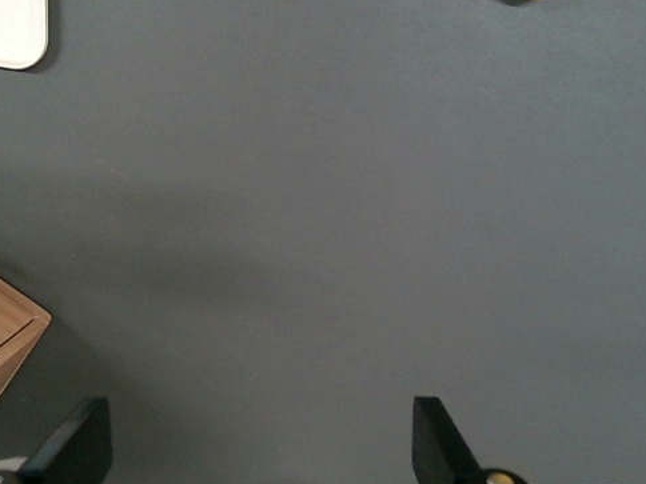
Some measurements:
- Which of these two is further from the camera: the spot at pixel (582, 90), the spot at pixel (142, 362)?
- the spot at pixel (142, 362)
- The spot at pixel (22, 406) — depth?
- 61.7 centimeters
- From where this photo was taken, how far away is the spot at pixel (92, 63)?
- 48.6 centimeters
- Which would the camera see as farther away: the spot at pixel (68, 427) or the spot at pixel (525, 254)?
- the spot at pixel (525, 254)
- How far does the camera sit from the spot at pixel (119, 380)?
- 60.4 centimeters
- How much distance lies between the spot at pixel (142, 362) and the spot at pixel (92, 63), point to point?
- 33.7 centimeters
